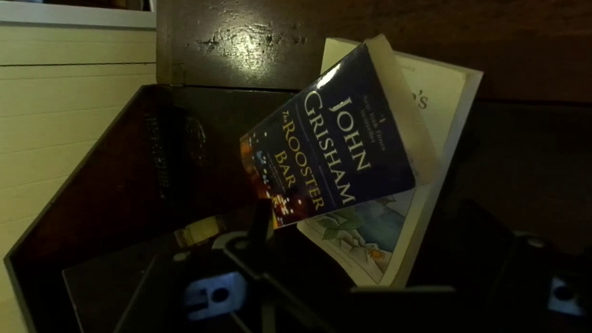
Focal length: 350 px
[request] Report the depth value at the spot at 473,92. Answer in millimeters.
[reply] 228 mm.
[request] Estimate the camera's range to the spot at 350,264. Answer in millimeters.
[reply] 324 mm.
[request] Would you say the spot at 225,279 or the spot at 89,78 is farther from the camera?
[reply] The spot at 89,78.
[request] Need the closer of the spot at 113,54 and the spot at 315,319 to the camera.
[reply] The spot at 315,319.
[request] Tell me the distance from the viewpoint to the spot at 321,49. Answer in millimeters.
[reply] 338 mm.
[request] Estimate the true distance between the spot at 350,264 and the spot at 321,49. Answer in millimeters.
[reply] 207 mm.
